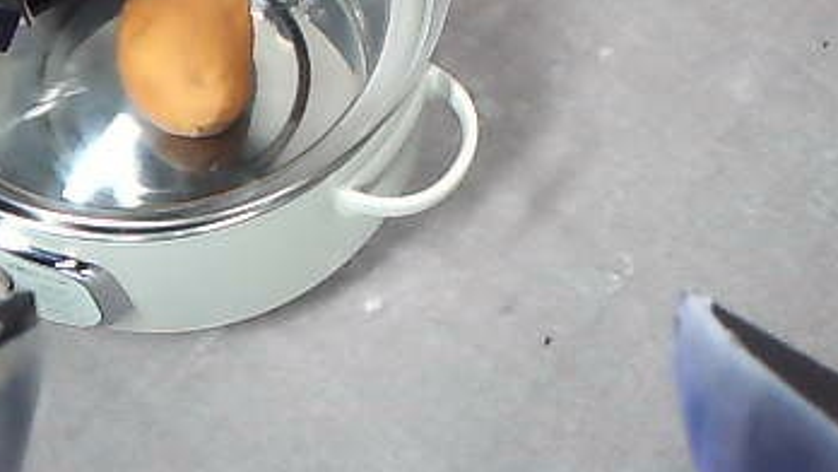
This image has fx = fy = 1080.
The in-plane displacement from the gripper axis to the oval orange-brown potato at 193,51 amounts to 0.07 m left and 0.08 m down.
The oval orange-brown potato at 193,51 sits 0.35 m from the gripper's fingertips.
